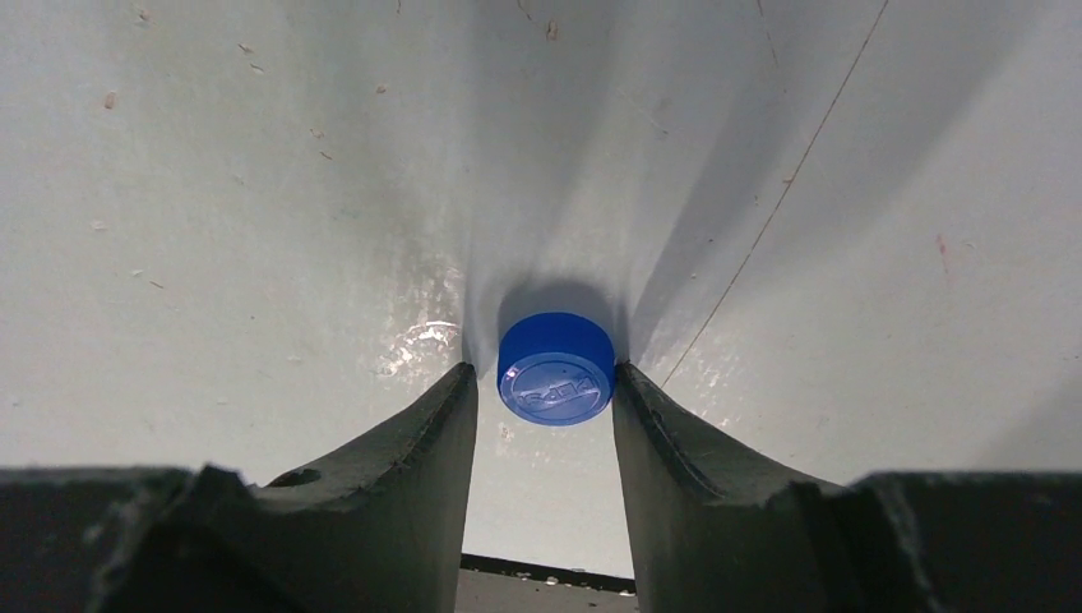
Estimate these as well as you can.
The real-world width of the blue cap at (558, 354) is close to 1.1 in.
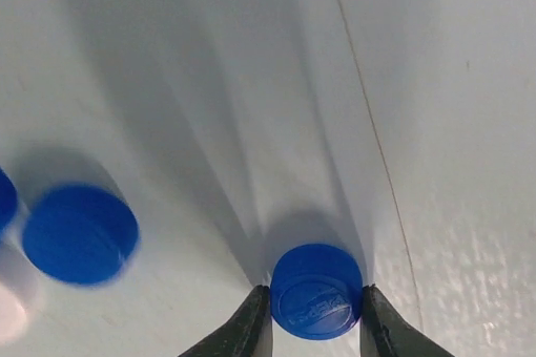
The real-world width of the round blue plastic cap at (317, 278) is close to 1.1 in.
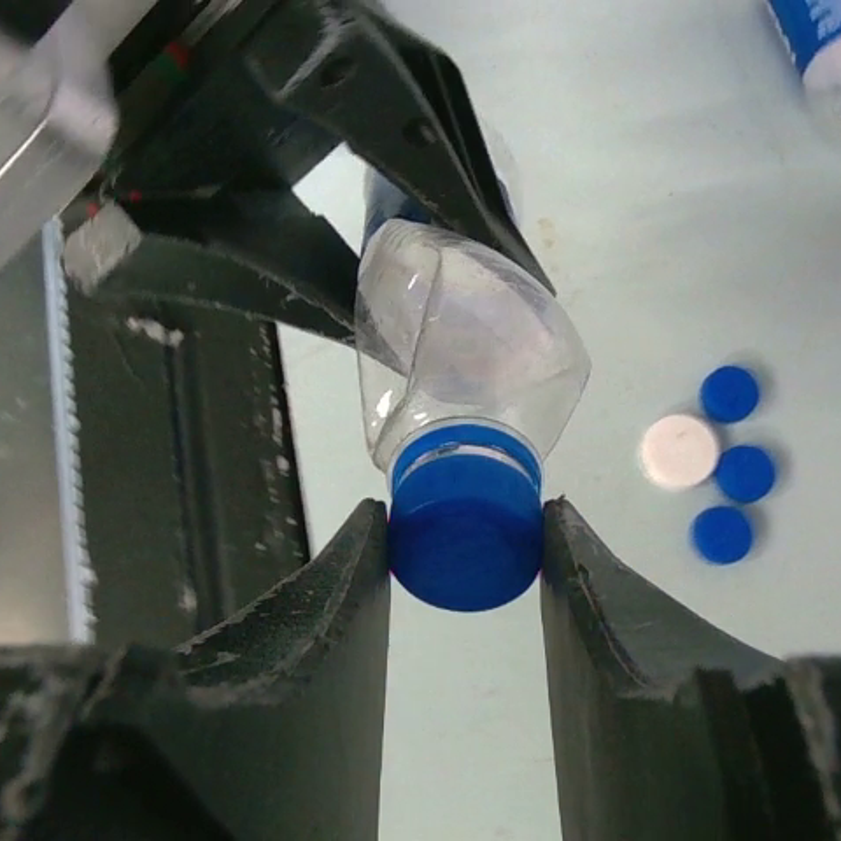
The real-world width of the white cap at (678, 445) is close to 1.7 in.
